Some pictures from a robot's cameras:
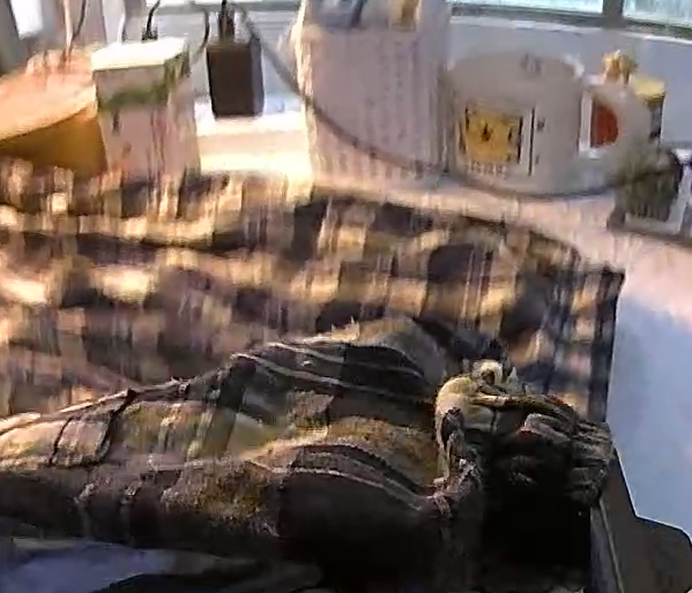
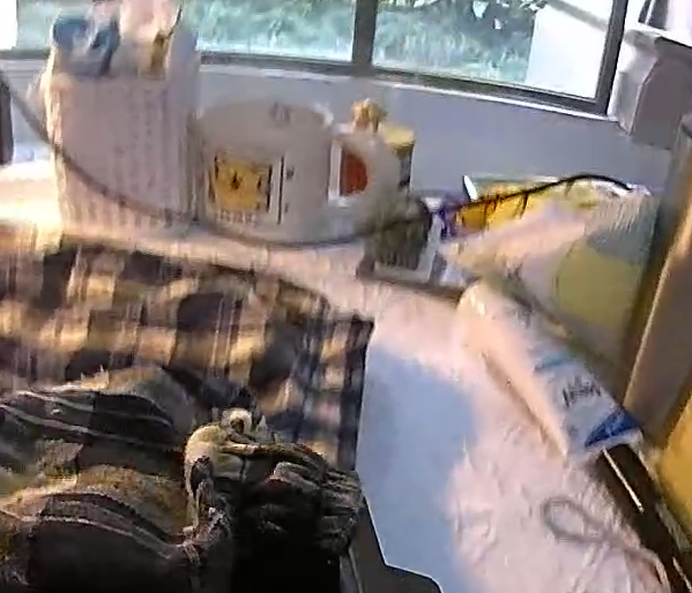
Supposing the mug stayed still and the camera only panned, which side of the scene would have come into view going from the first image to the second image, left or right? right
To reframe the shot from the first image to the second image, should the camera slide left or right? right
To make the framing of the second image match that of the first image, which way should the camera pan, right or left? left
